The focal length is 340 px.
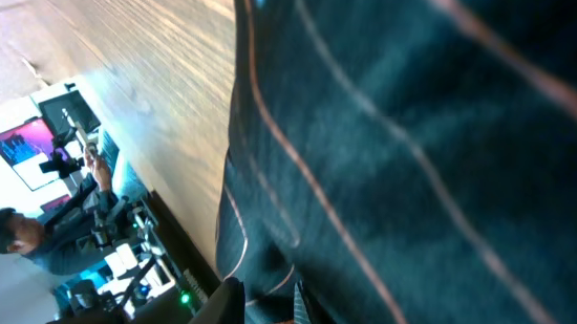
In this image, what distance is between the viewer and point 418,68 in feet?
0.174

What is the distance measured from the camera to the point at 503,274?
0.056 metres

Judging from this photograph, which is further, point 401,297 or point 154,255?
point 154,255

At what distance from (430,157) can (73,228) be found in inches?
81.80

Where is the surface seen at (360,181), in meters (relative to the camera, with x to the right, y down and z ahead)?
(0.015, 0.004, 0.072)

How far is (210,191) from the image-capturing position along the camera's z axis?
0.196 metres

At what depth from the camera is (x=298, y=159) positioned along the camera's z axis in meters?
0.087

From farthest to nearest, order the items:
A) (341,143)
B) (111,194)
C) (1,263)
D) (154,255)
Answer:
1. (1,263)
2. (111,194)
3. (154,255)
4. (341,143)

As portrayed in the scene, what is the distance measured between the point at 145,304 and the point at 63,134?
268.6cm

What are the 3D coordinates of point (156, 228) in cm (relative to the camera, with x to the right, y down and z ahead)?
(-15.2, 7.6, 38.3)

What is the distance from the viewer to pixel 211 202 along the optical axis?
0.210 metres

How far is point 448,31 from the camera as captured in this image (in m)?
0.048

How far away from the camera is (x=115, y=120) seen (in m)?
0.394

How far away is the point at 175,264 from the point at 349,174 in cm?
32.5

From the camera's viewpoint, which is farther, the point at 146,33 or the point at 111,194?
the point at 111,194

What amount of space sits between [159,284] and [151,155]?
14.7 cm

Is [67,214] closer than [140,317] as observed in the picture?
No

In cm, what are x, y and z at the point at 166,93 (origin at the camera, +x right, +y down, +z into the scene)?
(-6.3, -3.5, 17.3)

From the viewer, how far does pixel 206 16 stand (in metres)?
0.101

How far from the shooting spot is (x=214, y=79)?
118mm

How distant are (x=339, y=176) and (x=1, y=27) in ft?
2.420

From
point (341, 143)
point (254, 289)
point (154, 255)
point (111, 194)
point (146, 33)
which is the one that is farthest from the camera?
point (111, 194)
